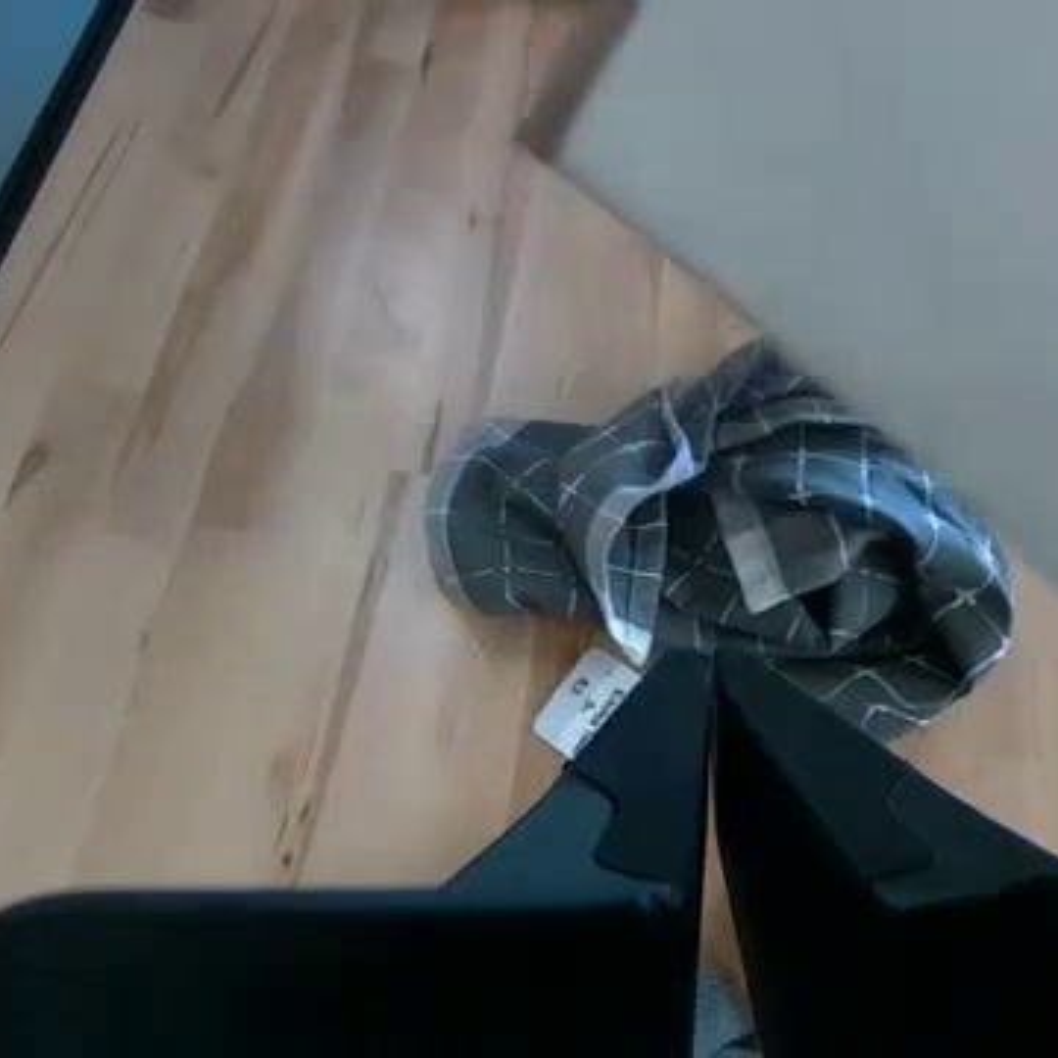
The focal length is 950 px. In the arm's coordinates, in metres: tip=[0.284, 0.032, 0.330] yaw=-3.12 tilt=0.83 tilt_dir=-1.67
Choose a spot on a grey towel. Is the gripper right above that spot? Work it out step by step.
Grey towel: at (745, 559)
Where the gripper would land: (537, 918)
Gap right in the image ≈ 0.086 m
Gap up in the image ≈ 0.153 m
Image right, in the arm's axes = (cos(yaw), sin(yaw)) = (cos(-3.12), sin(-3.12)) = (-1.000, -0.022)
Image up, in the arm's axes = (-sin(yaw), cos(yaw)) = (0.022, -1.000)
Move = gap right * image right + gap up * image up = 0.086 * (-1.000, -0.022) + 0.153 * (0.022, -1.000) = (-0.083, -0.155) m
Goal = tip + move = (0.284, 0.032) + (-0.083, -0.155) = (0.201, -0.123) m
Length of the move = sqrt((-0.083)^2 + (-0.155)^2) = 0.176 m
Lined up (within 0.02 m)? 0.176 >= 0.02, so no
